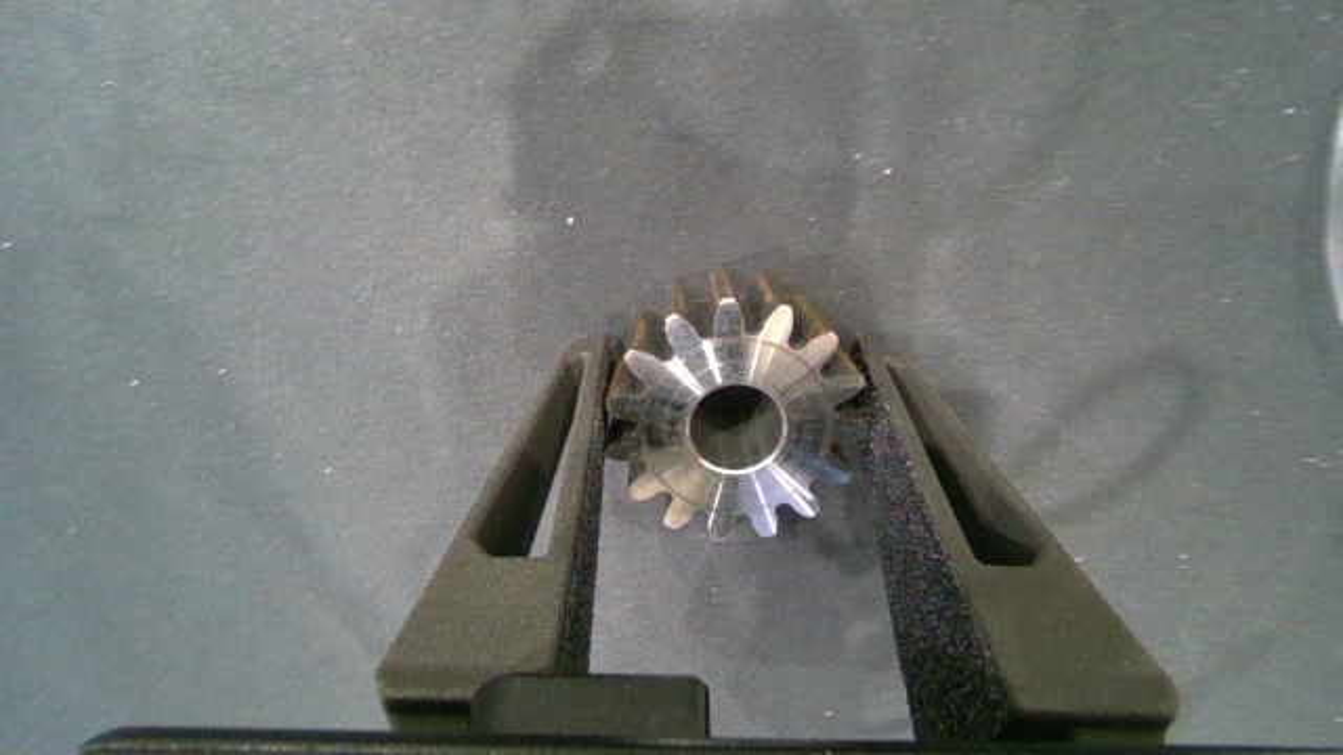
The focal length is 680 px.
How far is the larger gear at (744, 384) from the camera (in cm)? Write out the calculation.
True span ≈ 3.5 cm
Edges: (742, 312), (748, 516)
Span in pixels = √((748 - 742)² + (516 - 312)²) = 204 px
Distance = focal length · true span / span in pixels = 680 · 3.5 / 204 = 11.7 cm
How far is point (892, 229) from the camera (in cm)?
12.5
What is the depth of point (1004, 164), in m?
0.12
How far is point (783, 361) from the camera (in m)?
0.11
